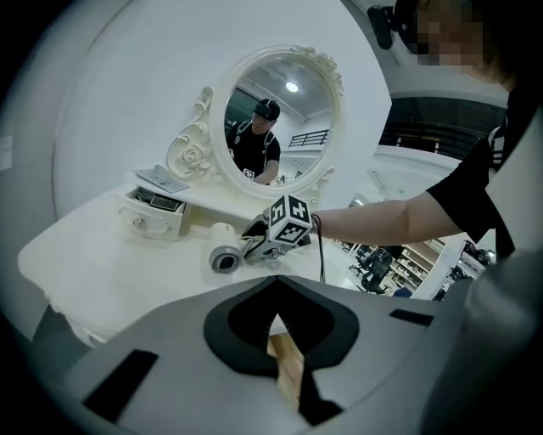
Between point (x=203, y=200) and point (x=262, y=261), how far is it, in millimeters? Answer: 255mm
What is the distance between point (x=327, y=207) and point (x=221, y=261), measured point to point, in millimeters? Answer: 623mm
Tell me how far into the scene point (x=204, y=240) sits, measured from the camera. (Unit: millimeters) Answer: 333mm
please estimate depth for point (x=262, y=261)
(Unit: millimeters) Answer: 387mm
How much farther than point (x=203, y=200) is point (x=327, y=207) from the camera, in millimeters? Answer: 350mm
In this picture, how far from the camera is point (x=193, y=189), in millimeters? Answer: 376mm
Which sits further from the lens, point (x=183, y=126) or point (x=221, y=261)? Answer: Point (x=183, y=126)
